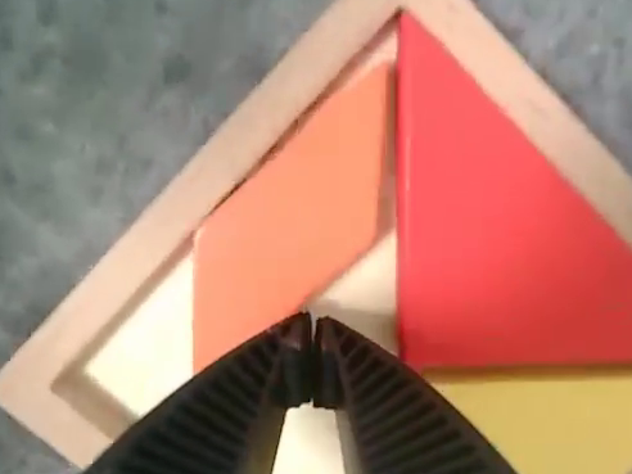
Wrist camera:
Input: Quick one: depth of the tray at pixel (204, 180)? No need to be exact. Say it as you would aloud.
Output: Five inches
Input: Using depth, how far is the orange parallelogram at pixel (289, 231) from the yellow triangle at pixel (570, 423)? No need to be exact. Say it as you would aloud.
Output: Three inches
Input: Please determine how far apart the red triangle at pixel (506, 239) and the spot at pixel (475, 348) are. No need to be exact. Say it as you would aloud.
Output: One inch
